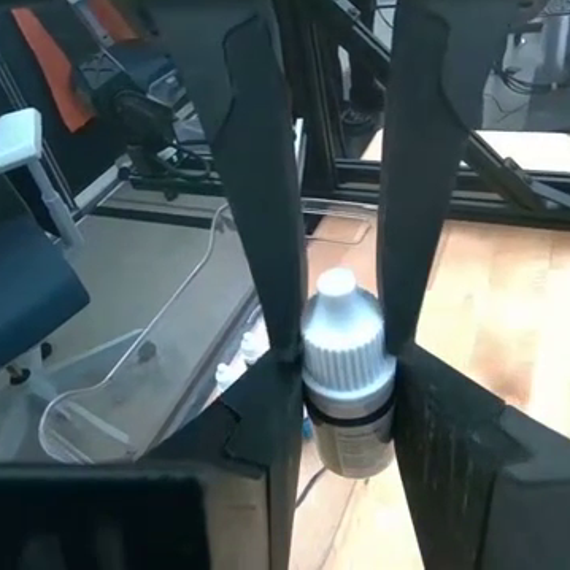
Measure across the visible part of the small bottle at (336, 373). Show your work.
Physical size ~ 1.6 cm
Edges: (304, 373), (394, 373)
Size in pixels = 394 - 304 = 90 px
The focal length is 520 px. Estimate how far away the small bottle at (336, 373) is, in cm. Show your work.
Distance = focal length * physical size / size in pixels = 520 * 1.6 / 90 = 9.2 cm
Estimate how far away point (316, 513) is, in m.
0.33
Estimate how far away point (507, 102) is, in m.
2.26
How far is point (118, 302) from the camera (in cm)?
185.1
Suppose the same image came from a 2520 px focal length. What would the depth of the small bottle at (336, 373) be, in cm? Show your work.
Distance = focal length * physical size / size in pixels = 2520 * 1.6 / 90 = 44.8 cm
